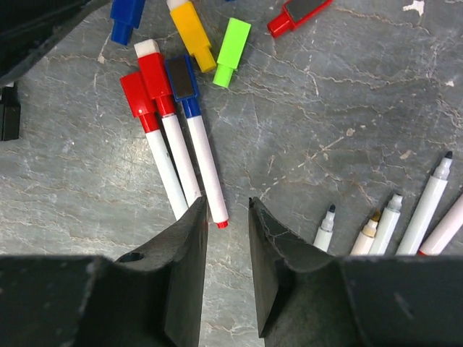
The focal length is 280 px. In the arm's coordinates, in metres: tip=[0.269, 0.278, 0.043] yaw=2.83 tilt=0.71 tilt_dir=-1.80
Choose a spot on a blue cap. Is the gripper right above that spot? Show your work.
Blue cap: at (126, 11)
Where the gripper would land: (231, 191)
Offset right in the picture ≈ -0.055 m
Offset up in the picture ≈ 0.103 m
Picture right, in the arm's axes = (cos(yaw), sin(yaw)) = (cos(2.83), sin(2.83)) = (-0.952, 0.307)
Picture up, in the arm's axes = (-sin(yaw), cos(yaw)) = (-0.307, -0.952)
Move = offset right × picture right + offset up × picture up = -0.055 × (-0.952, 0.307) + 0.103 × (-0.307, -0.952) = (0.021, -0.115) m
Goal = tip + move = (0.269, 0.278) + (0.021, -0.115) = (0.290, 0.163) m
Length of the move = √(0.021² + (-0.115)²) = 0.117 m
Lined up (within 0.02 m)? 0.117 ≥ 0.02, so no
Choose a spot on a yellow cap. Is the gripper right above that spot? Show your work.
Yellow cap: at (185, 17)
Where the gripper would land: (231, 191)
Offset right in the picture ≈ -0.023 m
Offset up in the picture ≈ 0.099 m
Picture right, in the arm's axes = (cos(yaw), sin(yaw)) = (cos(2.83), sin(2.83)) = (-0.952, 0.307)
Picture up, in the arm's axes = (-sin(yaw), cos(yaw)) = (-0.307, -0.952)
Move = offset right × picture right + offset up × picture up = -0.023 × (-0.952, 0.307) + 0.099 × (-0.307, -0.952) = (-0.008, -0.101) m
Goal = tip + move = (0.269, 0.278) + (-0.008, -0.101) = (0.261, 0.177) m
Length of the move = √((-0.008)² + (-0.101)²) = 0.101 m
Lined up (within 0.02 m)? 0.101 ≥ 0.02, so no
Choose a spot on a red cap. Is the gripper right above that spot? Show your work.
Red cap: at (142, 106)
Where the gripper would land: (231, 191)
Offset right in the picture ≈ -0.049 m
Offset up in the picture ≈ 0.052 m
Picture right, in the arm's axes = (cos(yaw), sin(yaw)) = (cos(2.83), sin(2.83)) = (-0.952, 0.307)
Picture up, in the arm's axes = (-sin(yaw), cos(yaw)) = (-0.307, -0.952)
Move = offset right × picture right + offset up × picture up = -0.049 × (-0.952, 0.307) + 0.052 × (-0.307, -0.952) = (0.031, -0.065) m
Goal = tip + move = (0.269, 0.278) + (0.031, -0.065) = (0.300, 0.213) m
Length of the move = √(0.031² + (-0.065)²) = 0.072 m
Lined up (within 0.02 m)? 0.072 ≥ 0.02, so no
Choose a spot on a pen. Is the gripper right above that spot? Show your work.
Pen: at (428, 202)
Where the gripper would land: (231, 191)
Offset right in the picture ≈ 0.119 m
Offset up in the picture ≈ -0.003 m
Picture right, in the arm's axes = (cos(yaw), sin(yaw)) = (cos(2.83), sin(2.83)) = (-0.952, 0.307)
Picture up, in the arm's axes = (-sin(yaw), cos(yaw)) = (-0.307, -0.952)
Move = offset right × picture right + offset up × picture up = 0.119 × (-0.952, 0.307) + (-0.003) × (-0.307, -0.952) = (-0.112, 0.039) m
Goal = tip + move = (0.269, 0.278) + (-0.112, 0.039) = (0.157, 0.317) m
Length of the move = √((-0.112)² + 0.039²) = 0.119 m
Lined up (within 0.02 m)? 0.119 ≥ 0.02, so no
